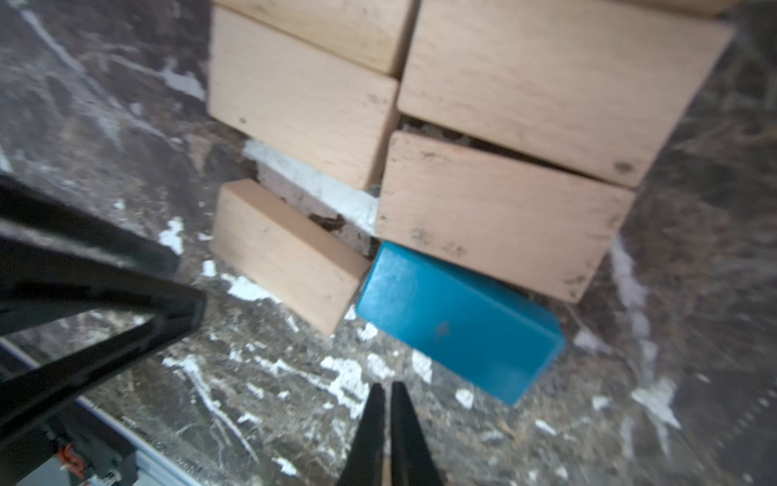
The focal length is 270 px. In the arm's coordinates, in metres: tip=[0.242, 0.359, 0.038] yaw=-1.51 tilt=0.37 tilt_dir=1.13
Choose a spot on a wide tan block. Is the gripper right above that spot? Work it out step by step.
Wide tan block: pixel (499, 214)
Going straight down, the gripper lands at: (404, 356)
Gap right in the image ≈ 0.030 m
Gap up in the image ≈ 0.062 m
Image right, in the arm's axes = (cos(yaw), sin(yaw)) = (cos(-1.51), sin(-1.51)) = (0.061, -0.998)
Image up, in the arm's axes = (-sin(yaw), cos(yaw)) = (0.998, 0.061)
Move = gap right · image right + gap up · image up = 0.030 · (0.061, -0.998) + 0.062 · (0.998, 0.061) = (0.064, -0.026) m
New position = tip + move = (0.242, 0.359) + (0.064, -0.026) = (0.306, 0.333) m
Length of the move = √(0.064² + (-0.026)²) = 0.069 m
Lined up (within 0.02 m)? 0.069 ≥ 0.02, so no
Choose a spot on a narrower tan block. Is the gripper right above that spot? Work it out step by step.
Narrower tan block: pixel (286, 252)
Going straight down, the gripper lands at: (404, 356)
Gap right in the image ≈ -0.039 m
Gap up in the image ≈ 0.044 m
Image right, in the arm's axes = (cos(yaw), sin(yaw)) = (cos(-1.51), sin(-1.51)) = (0.061, -0.998)
Image up, in the arm's axes = (-sin(yaw), cos(yaw)) = (0.998, 0.061)
Move = gap right · image right + gap up · image up = -0.039 · (0.061, -0.998) + 0.044 · (0.998, 0.061) = (0.042, 0.042) m
New position = tip + move = (0.242, 0.359) + (0.042, 0.042) = (0.284, 0.401) m
Length of the move = √(0.042² + 0.042²) = 0.059 m
Lined up (within 0.02 m)? 0.059 ≥ 0.02, so no
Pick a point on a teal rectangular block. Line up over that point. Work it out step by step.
Teal rectangular block: pixel (458, 323)
Going straight down, the gripper lands at: (404, 356)
Gap right in the image ≈ 0.022 m
Gap up in the image ≈ 0.031 m
Image right, in the arm's axes = (cos(yaw), sin(yaw)) = (cos(-1.51), sin(-1.51)) = (0.061, -0.998)
Image up, in the arm's axes = (-sin(yaw), cos(yaw)) = (0.998, 0.061)
Move = gap right · image right + gap up · image up = 0.022 · (0.061, -0.998) + 0.031 · (0.998, 0.061) = (0.032, -0.020) m
New position = tip + move = (0.242, 0.359) + (0.032, -0.020) = (0.274, 0.339) m
Length of the move = √(0.032² + (-0.020)²) = 0.038 m
Lined up before moving (within 0.02 m)? 0.038 ≥ 0.02, so no
